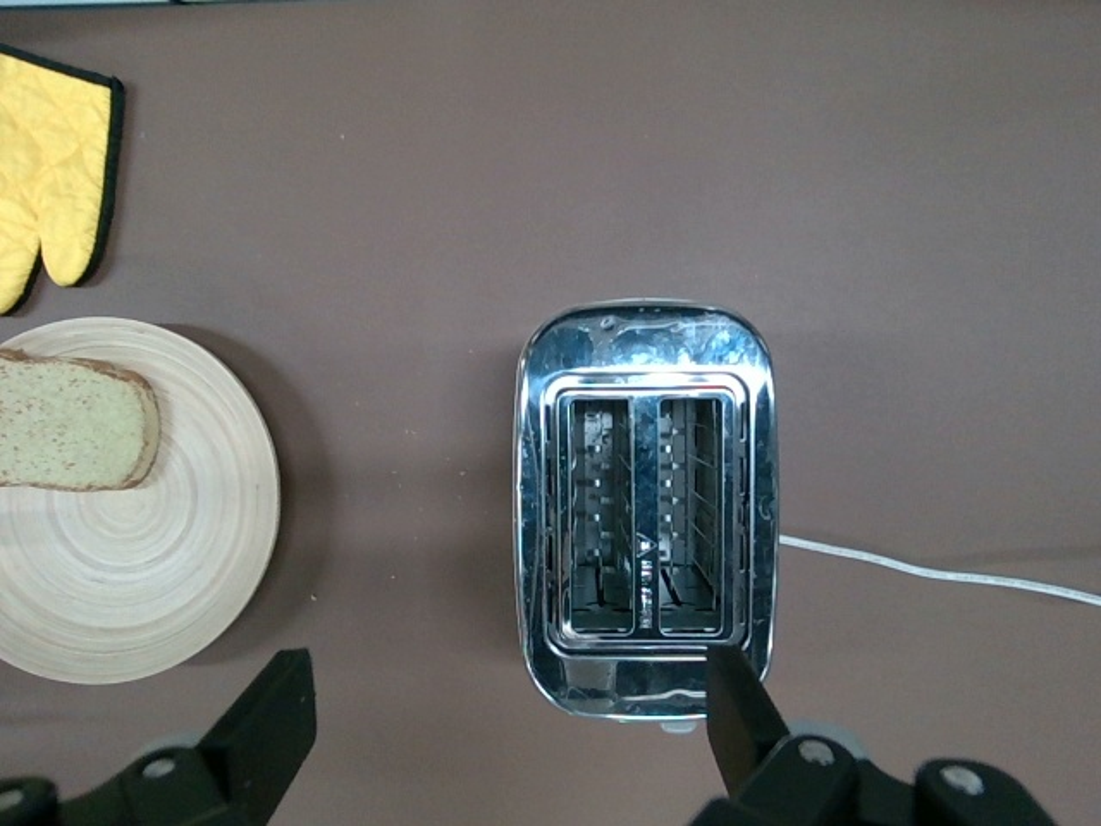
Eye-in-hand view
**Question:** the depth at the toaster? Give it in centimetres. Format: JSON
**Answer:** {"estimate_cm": 39.4}

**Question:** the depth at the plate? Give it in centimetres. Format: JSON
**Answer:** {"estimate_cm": 57.7}

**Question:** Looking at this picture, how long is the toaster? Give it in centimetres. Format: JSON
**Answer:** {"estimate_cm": 24.6}

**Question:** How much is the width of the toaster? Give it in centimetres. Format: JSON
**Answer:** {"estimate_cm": 15.5}

